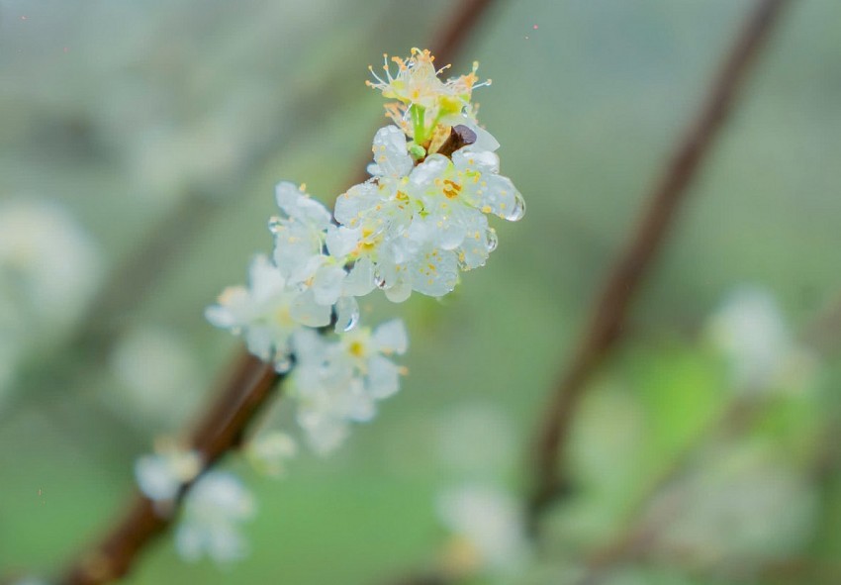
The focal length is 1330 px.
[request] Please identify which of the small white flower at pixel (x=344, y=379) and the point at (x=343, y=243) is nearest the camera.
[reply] The point at (x=343, y=243)
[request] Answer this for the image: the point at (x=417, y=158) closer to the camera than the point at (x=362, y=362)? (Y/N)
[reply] Y
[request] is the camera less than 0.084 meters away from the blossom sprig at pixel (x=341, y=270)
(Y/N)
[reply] N
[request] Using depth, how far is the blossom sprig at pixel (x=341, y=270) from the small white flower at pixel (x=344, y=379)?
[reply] About 0.034 meters
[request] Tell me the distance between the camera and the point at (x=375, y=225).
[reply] About 0.193 meters
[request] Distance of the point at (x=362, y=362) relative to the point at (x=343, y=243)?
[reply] About 0.038 meters
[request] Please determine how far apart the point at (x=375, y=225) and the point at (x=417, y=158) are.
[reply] About 0.011 meters
